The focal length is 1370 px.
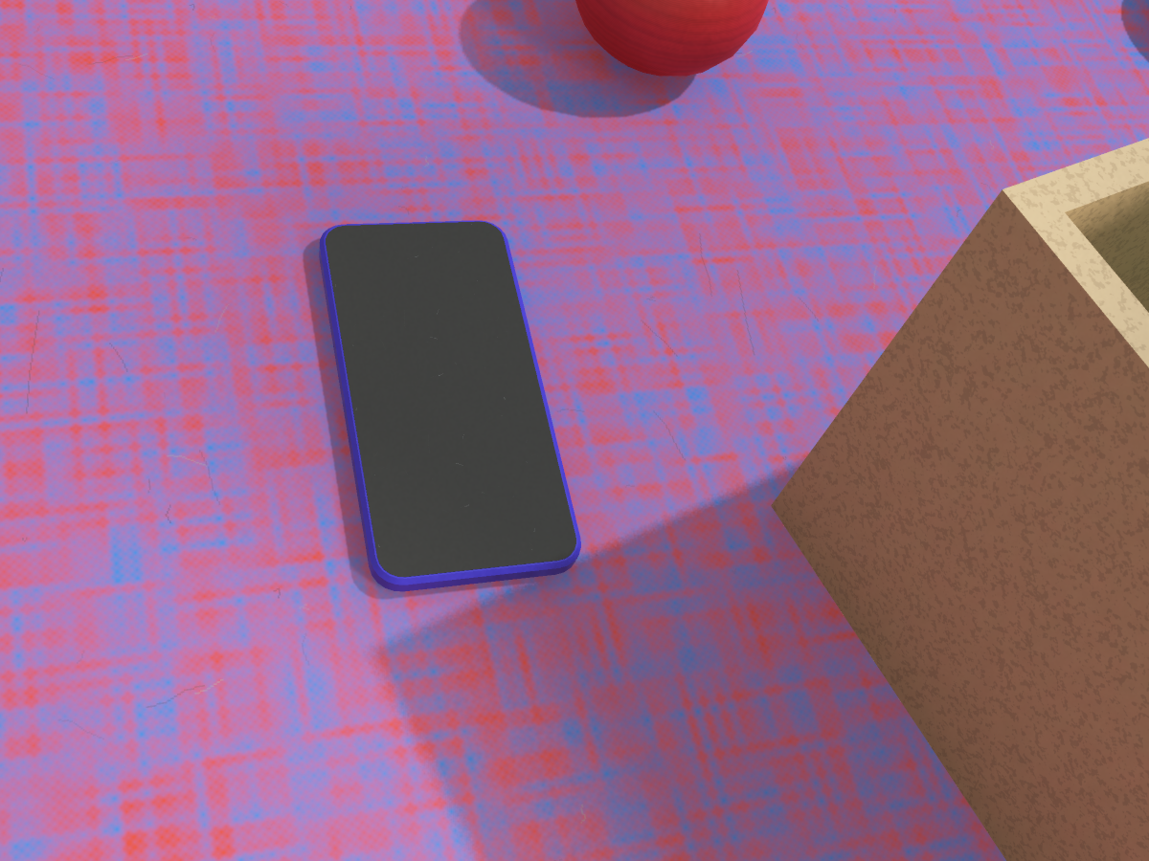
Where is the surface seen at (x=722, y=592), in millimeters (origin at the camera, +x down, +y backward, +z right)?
(55, -461, 50)

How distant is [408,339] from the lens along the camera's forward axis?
47.6 centimetres

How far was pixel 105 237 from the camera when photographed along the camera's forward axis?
1.573 ft

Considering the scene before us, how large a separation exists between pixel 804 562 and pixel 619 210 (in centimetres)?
16.0

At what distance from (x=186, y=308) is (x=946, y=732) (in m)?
0.291

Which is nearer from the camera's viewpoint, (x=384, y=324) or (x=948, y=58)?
(x=384, y=324)

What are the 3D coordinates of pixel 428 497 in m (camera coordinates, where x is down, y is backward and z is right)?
(0.022, -0.445, -0.048)

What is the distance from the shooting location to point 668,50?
0.544m

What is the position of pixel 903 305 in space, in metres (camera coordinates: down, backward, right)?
(-0.050, -0.548, 0.132)

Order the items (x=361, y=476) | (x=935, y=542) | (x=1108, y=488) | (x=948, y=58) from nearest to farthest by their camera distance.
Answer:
(x=1108, y=488) → (x=935, y=542) → (x=361, y=476) → (x=948, y=58)

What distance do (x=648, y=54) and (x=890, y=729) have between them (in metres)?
0.278

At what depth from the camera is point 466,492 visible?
450mm

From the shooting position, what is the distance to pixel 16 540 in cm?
41.6

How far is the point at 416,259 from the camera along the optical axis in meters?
0.495

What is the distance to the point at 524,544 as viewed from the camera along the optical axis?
1.458 feet

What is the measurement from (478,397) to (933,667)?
0.174 meters

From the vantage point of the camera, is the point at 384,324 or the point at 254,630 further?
the point at 384,324

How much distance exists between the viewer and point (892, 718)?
0.451 meters

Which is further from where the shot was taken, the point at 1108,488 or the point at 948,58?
the point at 948,58

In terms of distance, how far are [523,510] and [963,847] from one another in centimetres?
17.7

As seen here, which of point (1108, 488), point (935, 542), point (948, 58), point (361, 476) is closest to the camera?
point (1108, 488)

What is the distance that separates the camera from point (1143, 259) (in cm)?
41.8

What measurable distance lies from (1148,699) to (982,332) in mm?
105
